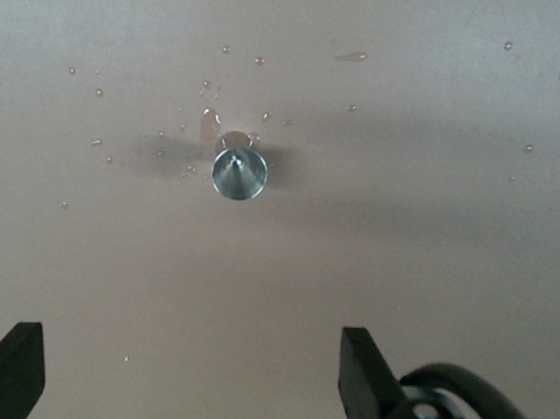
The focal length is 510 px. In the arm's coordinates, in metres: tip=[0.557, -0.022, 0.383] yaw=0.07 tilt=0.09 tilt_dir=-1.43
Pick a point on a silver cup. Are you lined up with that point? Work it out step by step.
Silver cup: pixel (238, 172)
Spot straight below the gripper: (212, 156)
Offset right in the image ≈ 0.024 m
Offset up in the image ≈ 0.004 m
Image right, in the arm's axes = (cos(yaw), sin(yaw)) = (cos(0.07), sin(0.07)) = (0.998, 0.070)
Image up, in the arm's axes = (-sin(yaw), cos(yaw)) = (-0.070, 0.998)
Move = offset right * image right + offset up * image up = 0.024 * (0.998, 0.070) + 0.004 * (-0.070, 0.998) = (0.024, 0.006) m
Goal = tip + move = (0.557, -0.022) + (0.024, 0.006) = (0.581, -0.016) m
Length of the move = sqrt(0.024^2 + 0.006^2) = 0.025 m
Lined up (within 0.02 m)? 0.025 >= 0.02, so no
